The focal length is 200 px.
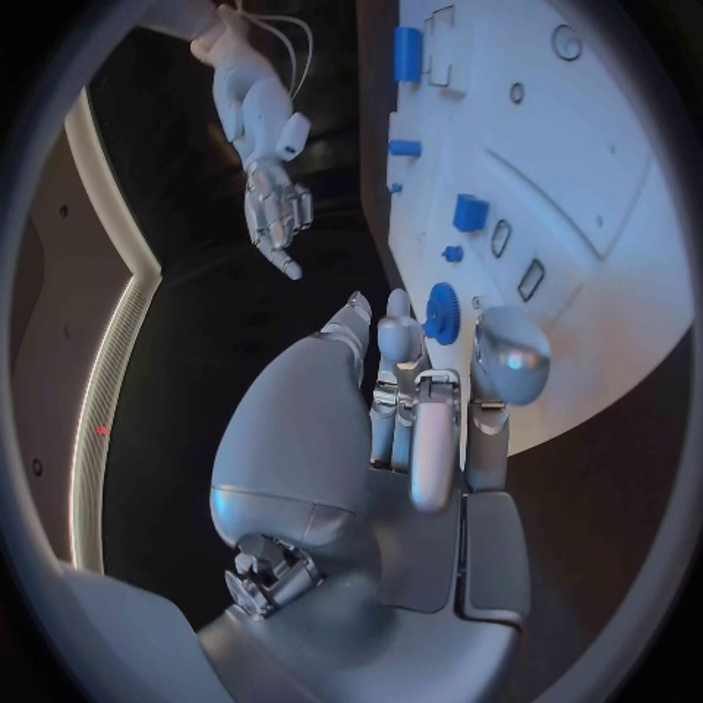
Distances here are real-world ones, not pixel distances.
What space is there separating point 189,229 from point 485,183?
1.687 m

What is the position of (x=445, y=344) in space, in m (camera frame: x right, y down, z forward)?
(0.104, -0.005, 0.212)

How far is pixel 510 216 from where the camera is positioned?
0.097m

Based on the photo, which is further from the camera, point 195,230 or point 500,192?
point 195,230

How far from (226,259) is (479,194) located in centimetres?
132.5

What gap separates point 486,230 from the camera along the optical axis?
124 mm

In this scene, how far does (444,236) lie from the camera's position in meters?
0.193

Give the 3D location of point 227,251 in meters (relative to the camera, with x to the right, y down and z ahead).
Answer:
(-0.830, -0.520, 1.067)

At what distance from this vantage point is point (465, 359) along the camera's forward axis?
187mm

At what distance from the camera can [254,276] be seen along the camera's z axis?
941mm

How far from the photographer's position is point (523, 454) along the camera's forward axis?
0.387 ft

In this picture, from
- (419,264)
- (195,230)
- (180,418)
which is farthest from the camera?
(195,230)

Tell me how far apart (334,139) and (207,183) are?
0.796 m

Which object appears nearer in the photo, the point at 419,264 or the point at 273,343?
the point at 419,264

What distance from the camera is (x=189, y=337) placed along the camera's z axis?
2.545 ft

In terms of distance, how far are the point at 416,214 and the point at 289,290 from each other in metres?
0.757

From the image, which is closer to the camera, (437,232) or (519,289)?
(519,289)

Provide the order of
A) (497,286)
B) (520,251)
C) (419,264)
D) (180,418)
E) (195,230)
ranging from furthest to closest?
(195,230) > (180,418) > (419,264) > (497,286) > (520,251)

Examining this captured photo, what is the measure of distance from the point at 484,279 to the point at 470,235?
0.115 feet

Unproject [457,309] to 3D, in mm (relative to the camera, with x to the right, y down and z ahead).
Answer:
(107, -34, 188)

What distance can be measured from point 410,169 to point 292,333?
663mm

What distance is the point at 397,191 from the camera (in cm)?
25.6

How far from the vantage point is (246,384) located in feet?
2.208
